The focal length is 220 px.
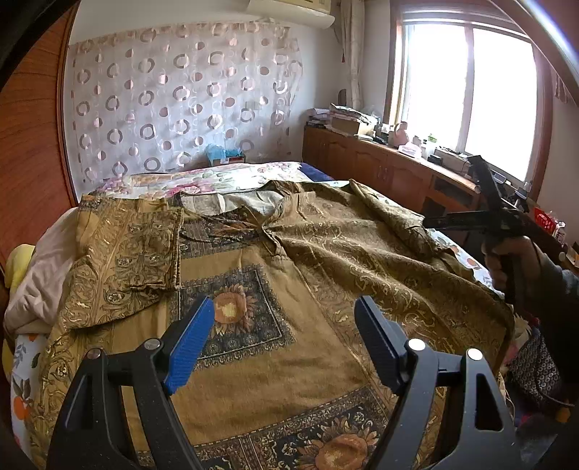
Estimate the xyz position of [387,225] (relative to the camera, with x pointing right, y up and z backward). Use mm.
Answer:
(175, 33, -349)

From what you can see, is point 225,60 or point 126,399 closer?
point 126,399

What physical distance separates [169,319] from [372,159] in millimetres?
1725

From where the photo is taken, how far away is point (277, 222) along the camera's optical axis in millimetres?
314

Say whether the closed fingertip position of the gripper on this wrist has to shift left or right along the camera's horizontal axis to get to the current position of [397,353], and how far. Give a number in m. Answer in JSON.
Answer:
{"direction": "right", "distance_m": 0.041}

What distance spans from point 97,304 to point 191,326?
15.7cm

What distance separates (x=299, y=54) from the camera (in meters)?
1.636

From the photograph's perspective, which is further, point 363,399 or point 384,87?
point 384,87

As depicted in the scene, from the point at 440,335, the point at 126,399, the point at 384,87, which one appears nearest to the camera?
the point at 126,399

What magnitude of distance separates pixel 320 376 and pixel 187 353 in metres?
0.113

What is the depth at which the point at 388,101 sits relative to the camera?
1.596 m

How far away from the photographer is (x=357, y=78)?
1.694 metres

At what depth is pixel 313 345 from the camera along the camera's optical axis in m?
0.171

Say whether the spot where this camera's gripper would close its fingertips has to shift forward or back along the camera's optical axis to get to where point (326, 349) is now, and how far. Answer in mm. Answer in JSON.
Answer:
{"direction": "forward", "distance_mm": 38}

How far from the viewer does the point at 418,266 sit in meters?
0.250

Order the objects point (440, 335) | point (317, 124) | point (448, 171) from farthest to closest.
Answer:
point (317, 124) > point (448, 171) > point (440, 335)

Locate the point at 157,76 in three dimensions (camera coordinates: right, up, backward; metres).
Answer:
(-1.060, 1.418, -1.271)

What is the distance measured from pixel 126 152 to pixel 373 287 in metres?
2.147

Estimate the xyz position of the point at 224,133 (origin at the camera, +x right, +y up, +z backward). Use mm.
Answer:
(-548, 1038, -1863)

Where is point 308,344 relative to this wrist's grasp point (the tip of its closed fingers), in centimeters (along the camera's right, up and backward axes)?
(2.1, -4.8, -4.1)

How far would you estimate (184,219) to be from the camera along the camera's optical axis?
1.015ft

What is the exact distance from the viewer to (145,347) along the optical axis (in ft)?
0.218

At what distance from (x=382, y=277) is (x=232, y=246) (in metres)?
0.184

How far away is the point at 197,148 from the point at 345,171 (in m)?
1.351

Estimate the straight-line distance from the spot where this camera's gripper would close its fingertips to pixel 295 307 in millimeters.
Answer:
76

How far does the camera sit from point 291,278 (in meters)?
0.232

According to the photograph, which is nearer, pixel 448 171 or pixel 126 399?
pixel 126 399
